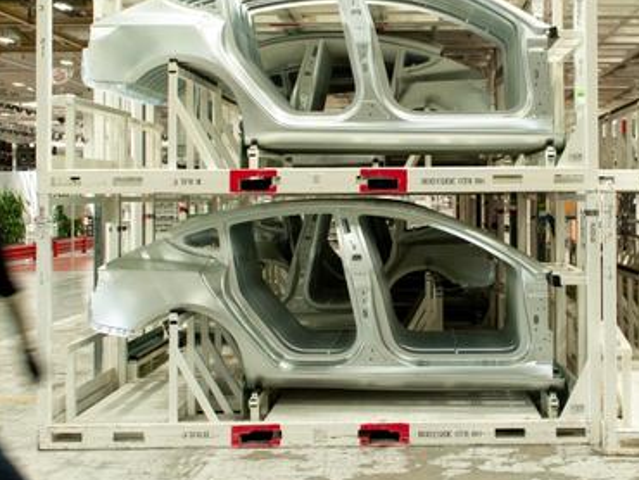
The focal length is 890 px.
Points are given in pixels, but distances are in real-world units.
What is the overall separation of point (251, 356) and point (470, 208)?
225 inches

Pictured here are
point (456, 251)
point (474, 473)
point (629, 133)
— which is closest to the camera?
point (474, 473)

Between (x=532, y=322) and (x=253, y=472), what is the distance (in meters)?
1.79

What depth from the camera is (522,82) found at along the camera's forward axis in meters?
5.20

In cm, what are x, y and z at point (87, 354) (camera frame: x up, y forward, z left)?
(-119, 943, 238)

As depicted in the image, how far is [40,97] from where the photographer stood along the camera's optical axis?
512cm

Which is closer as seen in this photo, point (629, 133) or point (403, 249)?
point (403, 249)

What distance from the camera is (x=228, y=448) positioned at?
16.7 feet

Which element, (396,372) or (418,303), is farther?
(418,303)

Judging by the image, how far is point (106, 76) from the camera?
5.39m

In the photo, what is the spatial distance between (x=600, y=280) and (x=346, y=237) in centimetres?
147

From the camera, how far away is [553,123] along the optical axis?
17.1 ft

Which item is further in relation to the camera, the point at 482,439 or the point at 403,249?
the point at 403,249

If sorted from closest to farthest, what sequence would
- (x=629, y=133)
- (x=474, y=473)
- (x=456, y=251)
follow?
(x=474, y=473) < (x=456, y=251) < (x=629, y=133)

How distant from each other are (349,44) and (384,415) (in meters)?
2.20

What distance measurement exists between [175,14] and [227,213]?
117cm

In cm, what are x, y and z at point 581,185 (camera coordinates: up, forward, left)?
(31, 493, -148)

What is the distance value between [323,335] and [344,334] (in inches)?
6.9

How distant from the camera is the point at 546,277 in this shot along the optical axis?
5.08 meters

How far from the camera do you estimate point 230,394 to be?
6282 millimetres

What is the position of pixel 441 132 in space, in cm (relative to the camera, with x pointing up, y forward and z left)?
(63, 518, -71)

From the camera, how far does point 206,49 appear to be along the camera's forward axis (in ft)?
17.1

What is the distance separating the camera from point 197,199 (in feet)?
26.0
